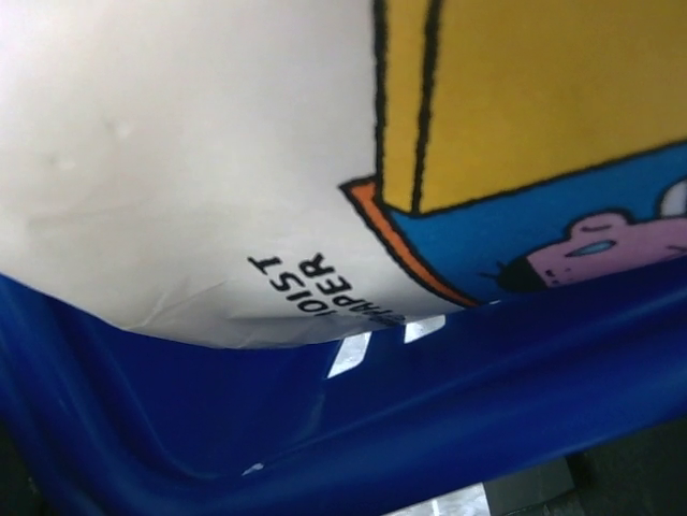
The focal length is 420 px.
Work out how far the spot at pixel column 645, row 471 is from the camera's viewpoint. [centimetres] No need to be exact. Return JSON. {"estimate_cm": 5}
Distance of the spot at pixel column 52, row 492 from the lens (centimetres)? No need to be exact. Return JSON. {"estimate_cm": 7}
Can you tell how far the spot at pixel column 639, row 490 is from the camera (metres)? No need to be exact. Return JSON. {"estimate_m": 0.05}
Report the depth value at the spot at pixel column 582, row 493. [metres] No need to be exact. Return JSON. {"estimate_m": 0.07}
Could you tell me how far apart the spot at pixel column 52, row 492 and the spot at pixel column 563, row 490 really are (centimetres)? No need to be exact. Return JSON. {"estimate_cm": 8}
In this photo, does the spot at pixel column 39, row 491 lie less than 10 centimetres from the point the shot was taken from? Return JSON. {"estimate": true}
